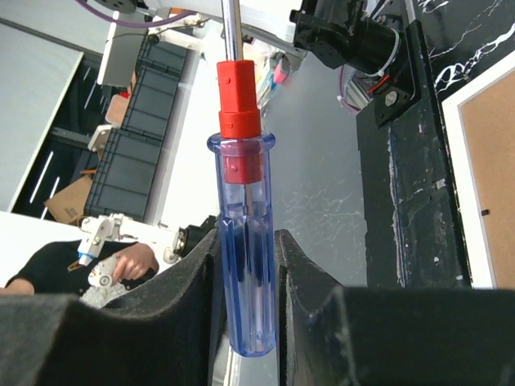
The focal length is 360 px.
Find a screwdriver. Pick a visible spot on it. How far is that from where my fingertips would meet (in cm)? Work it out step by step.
Where the fingertips would meet: at (248, 235), depth: about 14.9 cm
Screwdriver: at (241, 145), depth: about 11.6 cm
Ahead = object depth - fingertip depth = 11.6 - 14.9 = -3.3 cm
Right of the fingertips: about 0.0 cm
Down from the fingertips: about -3.3 cm
Distance = sqrt(ahead^2 + right^2 + down^2) = sqrt((-3.3)^2 + 0.0^2 + (-3.3)^2) = 4.7 cm
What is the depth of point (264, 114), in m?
0.963
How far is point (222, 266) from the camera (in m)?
0.140
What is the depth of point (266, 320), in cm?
14.7
